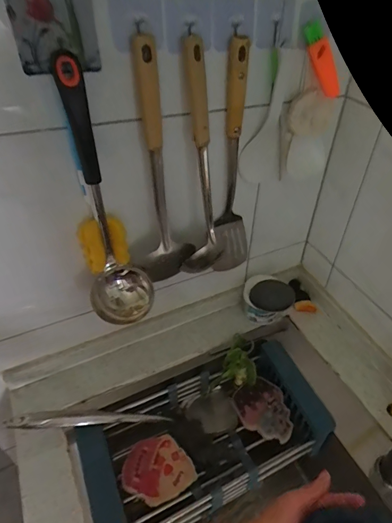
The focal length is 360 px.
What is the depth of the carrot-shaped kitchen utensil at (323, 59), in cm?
48.9
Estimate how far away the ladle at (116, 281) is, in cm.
43.9
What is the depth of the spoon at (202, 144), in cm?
50.1
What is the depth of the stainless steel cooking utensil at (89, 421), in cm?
57.7
